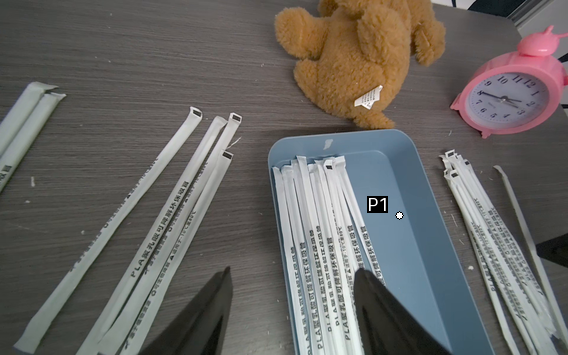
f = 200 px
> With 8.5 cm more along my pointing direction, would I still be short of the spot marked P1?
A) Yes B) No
A)
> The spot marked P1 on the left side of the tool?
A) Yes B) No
B)
